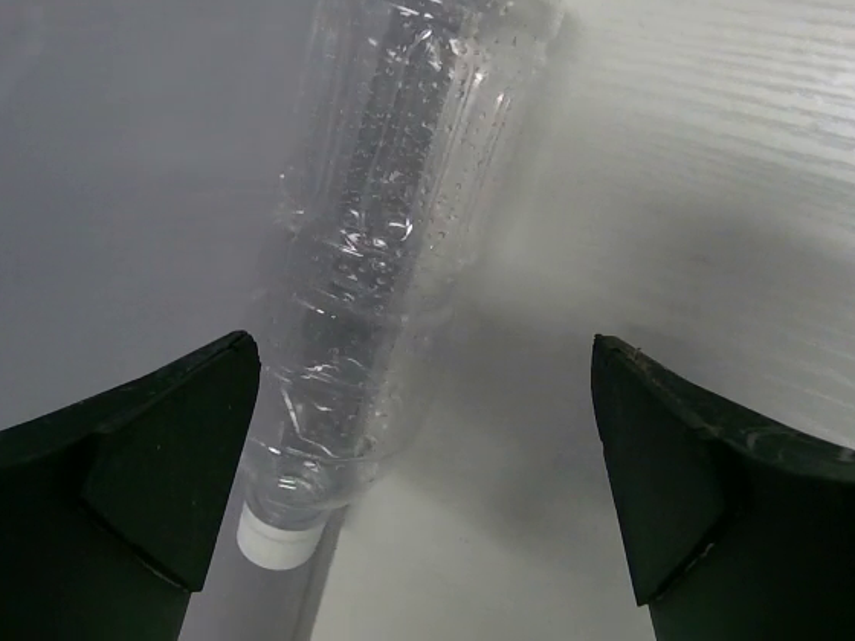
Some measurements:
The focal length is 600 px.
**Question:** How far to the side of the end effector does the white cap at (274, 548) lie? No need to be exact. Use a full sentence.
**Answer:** I need to move sideways to line up with the white cap at (274, 548), and the move is 2 inches left.

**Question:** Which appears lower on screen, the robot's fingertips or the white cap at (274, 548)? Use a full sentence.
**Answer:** The white cap at (274, 548) is lower in the picture.

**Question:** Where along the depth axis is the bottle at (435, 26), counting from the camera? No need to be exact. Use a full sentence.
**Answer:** The distance between the camera and the bottle at (435, 26) comes out to 8 inches.

